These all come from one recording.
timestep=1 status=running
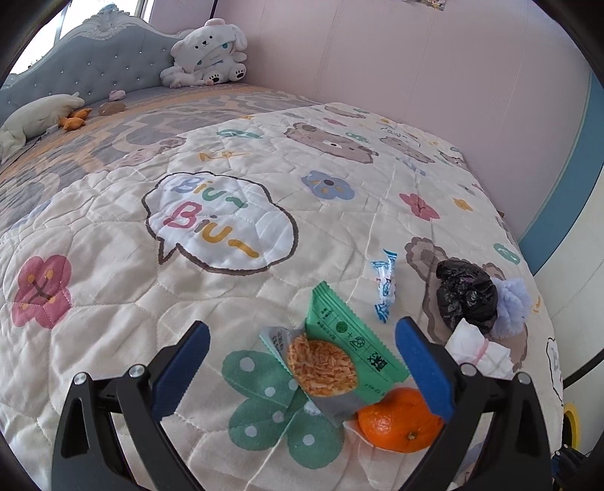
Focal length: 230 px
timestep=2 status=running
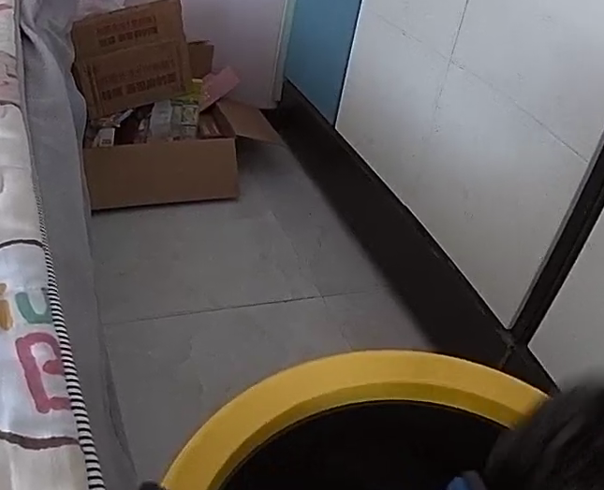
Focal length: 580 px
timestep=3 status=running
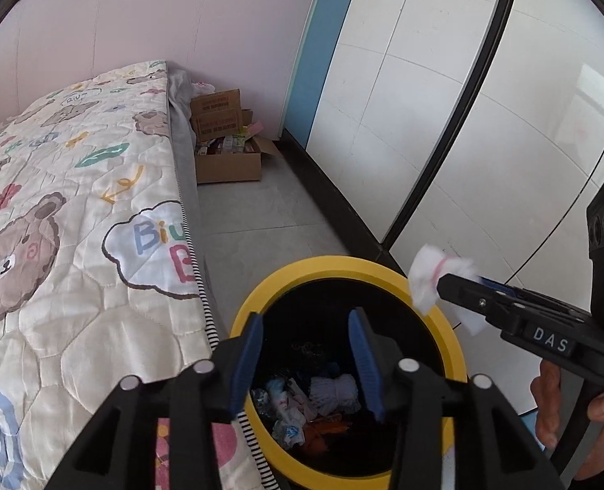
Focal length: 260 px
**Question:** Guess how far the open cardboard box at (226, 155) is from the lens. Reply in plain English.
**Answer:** The camera depth at the open cardboard box at (226, 155) is 1252 mm.

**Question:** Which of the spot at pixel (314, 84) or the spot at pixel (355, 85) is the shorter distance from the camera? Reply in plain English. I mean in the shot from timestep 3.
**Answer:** From the camera's viewpoint, the closer of the spot at pixel (314, 84) and the spot at pixel (355, 85) is the spot at pixel (355, 85).

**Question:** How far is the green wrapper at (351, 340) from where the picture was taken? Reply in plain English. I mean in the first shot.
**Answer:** From where the picture was taken, the green wrapper at (351, 340) is about 128 mm away.

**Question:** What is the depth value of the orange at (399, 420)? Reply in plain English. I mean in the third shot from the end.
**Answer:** The camera sees the orange at (399, 420) at a depth of 97 mm.

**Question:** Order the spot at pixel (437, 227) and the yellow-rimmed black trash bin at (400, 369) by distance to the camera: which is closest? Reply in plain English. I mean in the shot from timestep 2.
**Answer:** Between the spot at pixel (437, 227) and the yellow-rimmed black trash bin at (400, 369), the one that comes first in depth is the yellow-rimmed black trash bin at (400, 369).

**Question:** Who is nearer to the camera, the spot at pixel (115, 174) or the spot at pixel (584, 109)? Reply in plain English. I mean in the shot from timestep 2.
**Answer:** Between the spot at pixel (115, 174) and the spot at pixel (584, 109), the lens is nearest to the spot at pixel (584, 109).

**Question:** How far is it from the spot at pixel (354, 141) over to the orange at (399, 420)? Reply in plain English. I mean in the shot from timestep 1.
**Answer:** Straight-line distance, the spot at pixel (354, 141) to the orange at (399, 420): 643 mm.

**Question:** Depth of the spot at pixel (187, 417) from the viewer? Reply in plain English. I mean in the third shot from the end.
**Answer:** Judging by eye, the spot at pixel (187, 417) is 96 mm from the camera.

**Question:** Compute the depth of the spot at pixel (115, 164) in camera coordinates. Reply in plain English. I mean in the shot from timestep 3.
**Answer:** The spot at pixel (115, 164) appears at a camera distance of 314 mm.

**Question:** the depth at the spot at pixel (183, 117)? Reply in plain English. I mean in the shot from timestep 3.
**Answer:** The range from the camera to the spot at pixel (183, 117) is 528 mm.

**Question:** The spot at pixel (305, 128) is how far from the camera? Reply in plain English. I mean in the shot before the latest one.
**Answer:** Judging by eye, the spot at pixel (305, 128) is 1581 mm from the camera.

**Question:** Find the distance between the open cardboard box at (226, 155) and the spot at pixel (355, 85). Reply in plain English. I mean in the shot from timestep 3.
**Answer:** The straight-line distance between the open cardboard box at (226, 155) and the spot at pixel (355, 85) is 738 mm.

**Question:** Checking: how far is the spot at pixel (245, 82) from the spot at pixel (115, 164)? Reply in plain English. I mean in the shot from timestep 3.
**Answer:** In the real scene, the spot at pixel (245, 82) and the spot at pixel (115, 164) are separated by 1285 mm, point to point.

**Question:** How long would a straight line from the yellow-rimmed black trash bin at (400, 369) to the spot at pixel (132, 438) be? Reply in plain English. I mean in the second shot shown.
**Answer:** Measured in 3D, the distance from the yellow-rimmed black trash bin at (400, 369) to the spot at pixel (132, 438) is 683 mm.

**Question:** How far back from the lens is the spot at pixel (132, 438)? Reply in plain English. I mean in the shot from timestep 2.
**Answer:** From the lens, the spot at pixel (132, 438) is about 858 mm away.

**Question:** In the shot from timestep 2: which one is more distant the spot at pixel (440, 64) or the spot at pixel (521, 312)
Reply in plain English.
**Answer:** Of the spot at pixel (440, 64) and the spot at pixel (521, 312), the one farther from the camera is the spot at pixel (440, 64).

